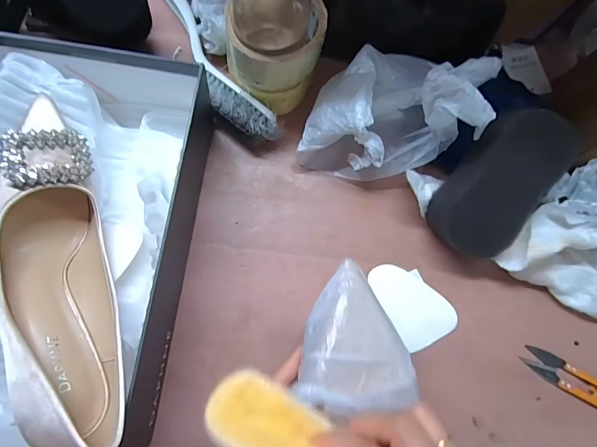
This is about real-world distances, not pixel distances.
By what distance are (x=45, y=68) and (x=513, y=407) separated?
0.490 metres

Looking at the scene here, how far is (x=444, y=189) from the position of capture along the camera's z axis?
1.137 ft

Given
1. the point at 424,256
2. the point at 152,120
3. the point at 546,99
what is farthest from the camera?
the point at 546,99

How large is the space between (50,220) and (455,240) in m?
0.343

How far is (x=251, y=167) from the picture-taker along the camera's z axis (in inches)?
14.45

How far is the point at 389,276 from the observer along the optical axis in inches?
14.01

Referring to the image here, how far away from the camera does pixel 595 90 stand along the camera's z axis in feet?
1.236

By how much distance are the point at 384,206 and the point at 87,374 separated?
287 mm

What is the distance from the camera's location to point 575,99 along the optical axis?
1.307 ft

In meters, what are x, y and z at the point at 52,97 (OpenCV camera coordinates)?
(-0.198, -0.102, 0.280)

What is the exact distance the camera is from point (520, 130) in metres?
0.308

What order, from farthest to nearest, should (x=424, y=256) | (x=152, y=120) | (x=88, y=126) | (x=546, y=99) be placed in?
(x=546, y=99) > (x=424, y=256) > (x=152, y=120) > (x=88, y=126)

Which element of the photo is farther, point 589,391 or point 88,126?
point 589,391

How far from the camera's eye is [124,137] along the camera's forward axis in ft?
1.089

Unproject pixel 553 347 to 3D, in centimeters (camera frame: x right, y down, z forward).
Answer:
(22.7, 11.2, 36.4)

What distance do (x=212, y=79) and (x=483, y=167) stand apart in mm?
249

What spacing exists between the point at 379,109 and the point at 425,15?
0.210 meters

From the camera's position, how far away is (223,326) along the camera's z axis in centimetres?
32.8

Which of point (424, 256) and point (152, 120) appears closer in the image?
point (152, 120)

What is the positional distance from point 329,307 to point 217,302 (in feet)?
0.382

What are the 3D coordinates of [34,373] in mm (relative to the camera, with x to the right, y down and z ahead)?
(-155, 88, 204)

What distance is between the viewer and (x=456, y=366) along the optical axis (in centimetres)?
35.1

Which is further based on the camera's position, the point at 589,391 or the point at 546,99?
the point at 546,99
